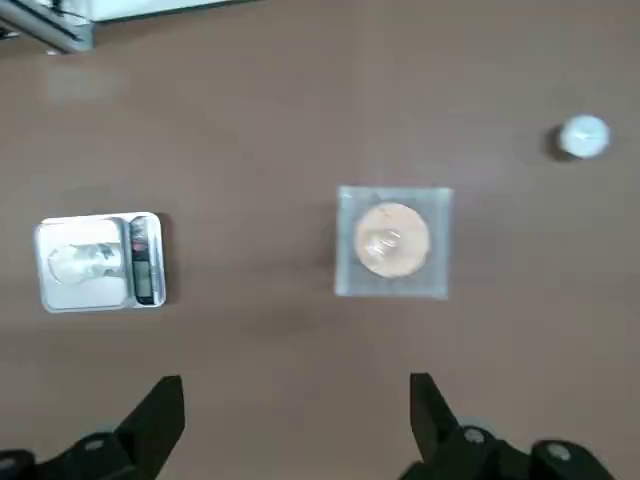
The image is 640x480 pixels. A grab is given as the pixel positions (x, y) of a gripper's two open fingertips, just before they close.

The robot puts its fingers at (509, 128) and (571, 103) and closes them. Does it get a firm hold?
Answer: No

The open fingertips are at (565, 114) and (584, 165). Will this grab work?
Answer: Yes

